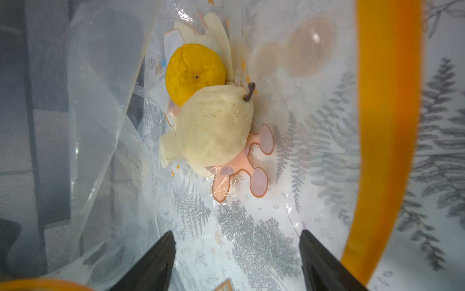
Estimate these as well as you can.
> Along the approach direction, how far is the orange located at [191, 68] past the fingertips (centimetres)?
13.1 centimetres
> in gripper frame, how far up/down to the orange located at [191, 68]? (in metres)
0.080 metres up
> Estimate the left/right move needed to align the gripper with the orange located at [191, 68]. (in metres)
0.049 metres left
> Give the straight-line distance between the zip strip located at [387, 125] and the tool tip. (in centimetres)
10.4 centimetres
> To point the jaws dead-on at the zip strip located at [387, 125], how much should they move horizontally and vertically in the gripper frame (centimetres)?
8.4 centimetres right and 5.7 centimetres up
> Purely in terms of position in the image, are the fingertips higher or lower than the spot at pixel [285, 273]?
higher
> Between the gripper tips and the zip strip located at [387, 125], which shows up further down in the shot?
the gripper tips
